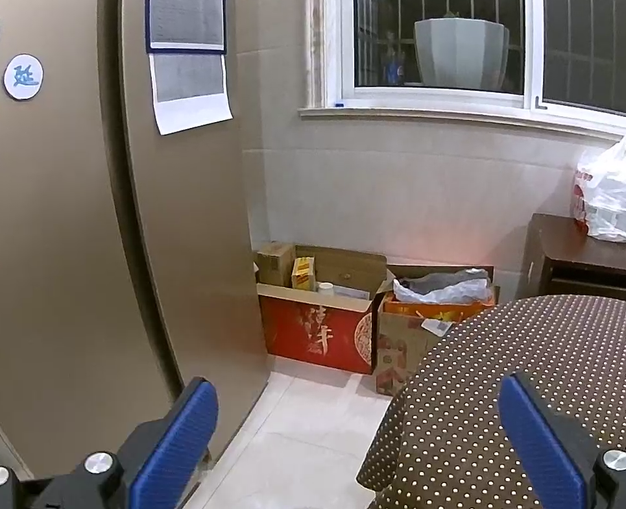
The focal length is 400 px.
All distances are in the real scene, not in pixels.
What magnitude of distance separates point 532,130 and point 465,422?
1091 mm

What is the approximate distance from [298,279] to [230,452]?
2.129 feet

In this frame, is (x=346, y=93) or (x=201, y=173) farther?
(x=346, y=93)

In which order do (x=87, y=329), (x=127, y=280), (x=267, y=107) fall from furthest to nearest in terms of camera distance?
(x=267, y=107)
(x=127, y=280)
(x=87, y=329)

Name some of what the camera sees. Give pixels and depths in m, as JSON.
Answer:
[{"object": "tall gold fridge", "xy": [51, 197], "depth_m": 0.570}, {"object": "white plastic bag", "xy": [615, 193], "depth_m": 0.886}]

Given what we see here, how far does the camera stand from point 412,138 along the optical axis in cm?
128.6

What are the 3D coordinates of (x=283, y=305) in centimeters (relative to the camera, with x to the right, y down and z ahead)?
(-10.8, 18.4, 145.3)

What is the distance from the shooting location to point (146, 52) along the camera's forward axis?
70.1 centimetres

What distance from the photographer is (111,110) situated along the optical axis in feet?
2.27

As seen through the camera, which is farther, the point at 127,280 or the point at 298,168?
the point at 298,168

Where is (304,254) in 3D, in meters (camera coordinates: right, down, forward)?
(-0.034, -0.002, 1.598)

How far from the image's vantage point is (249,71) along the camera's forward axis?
1426mm

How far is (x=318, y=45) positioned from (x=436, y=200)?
0.69 meters

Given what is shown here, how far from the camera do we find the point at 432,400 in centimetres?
39.1

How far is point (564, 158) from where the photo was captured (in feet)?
3.57

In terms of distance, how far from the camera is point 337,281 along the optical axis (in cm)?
158.3

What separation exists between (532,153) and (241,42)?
1141 mm

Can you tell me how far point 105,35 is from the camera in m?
0.62
